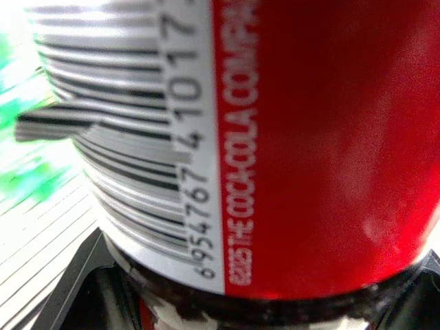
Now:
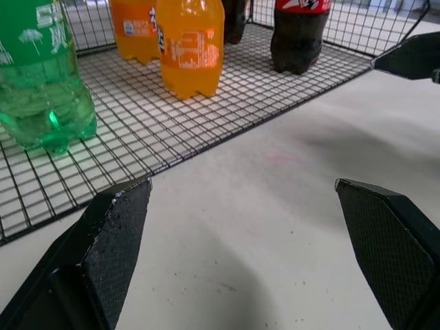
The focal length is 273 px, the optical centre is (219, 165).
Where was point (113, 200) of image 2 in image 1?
on the gripper
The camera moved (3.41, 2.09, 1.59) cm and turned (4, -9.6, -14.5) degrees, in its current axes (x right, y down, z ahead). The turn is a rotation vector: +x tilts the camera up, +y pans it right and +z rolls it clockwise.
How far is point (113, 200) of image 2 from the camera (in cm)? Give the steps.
In image 1: it moves with the camera, so can't triangulate
Estimated depth ≈ 7.4 cm
